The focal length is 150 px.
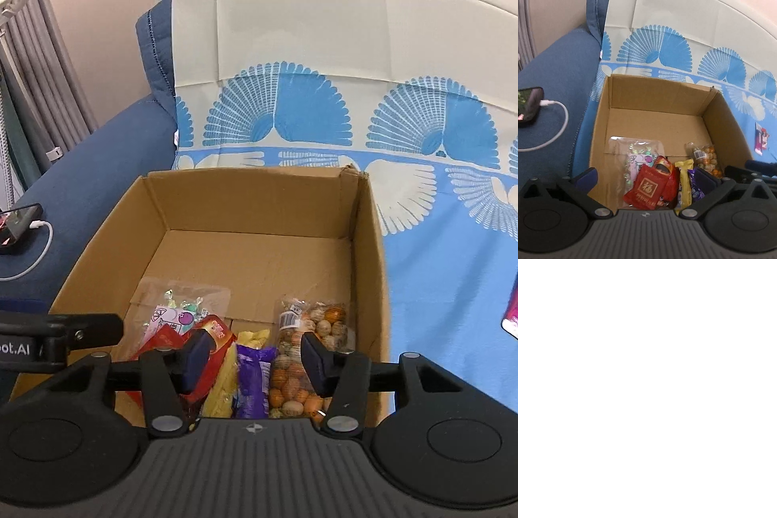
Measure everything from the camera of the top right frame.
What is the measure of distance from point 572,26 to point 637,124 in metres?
0.665

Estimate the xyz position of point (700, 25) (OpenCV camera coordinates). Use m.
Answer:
(0.196, -0.390, 0.428)

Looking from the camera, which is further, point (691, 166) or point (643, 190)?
point (691, 166)

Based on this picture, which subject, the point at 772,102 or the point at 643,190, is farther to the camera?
the point at 772,102

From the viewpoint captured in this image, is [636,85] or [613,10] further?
[613,10]

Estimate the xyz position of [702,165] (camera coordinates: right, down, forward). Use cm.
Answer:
(11.6, 7.6, 29.3)

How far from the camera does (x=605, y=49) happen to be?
0.448 meters

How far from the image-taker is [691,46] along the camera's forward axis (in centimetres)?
46.8

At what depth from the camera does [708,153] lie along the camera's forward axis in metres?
0.322

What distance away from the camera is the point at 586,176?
110 mm

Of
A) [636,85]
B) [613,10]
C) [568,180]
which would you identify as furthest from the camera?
[613,10]

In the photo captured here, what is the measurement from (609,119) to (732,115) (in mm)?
293

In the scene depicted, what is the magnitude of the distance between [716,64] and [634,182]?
53.3cm

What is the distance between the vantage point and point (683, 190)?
0.827ft

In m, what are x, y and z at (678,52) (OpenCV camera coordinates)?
(0.111, -0.278, 0.473)

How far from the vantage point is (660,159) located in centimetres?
30.5

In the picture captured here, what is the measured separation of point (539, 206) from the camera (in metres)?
0.052

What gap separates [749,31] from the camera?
0.425 meters

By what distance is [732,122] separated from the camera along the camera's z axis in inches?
11.79

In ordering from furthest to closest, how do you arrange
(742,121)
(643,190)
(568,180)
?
1. (742,121)
2. (643,190)
3. (568,180)

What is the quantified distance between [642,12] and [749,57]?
0.497m

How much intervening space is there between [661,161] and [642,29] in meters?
0.433

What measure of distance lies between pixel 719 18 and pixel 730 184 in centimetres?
61.5
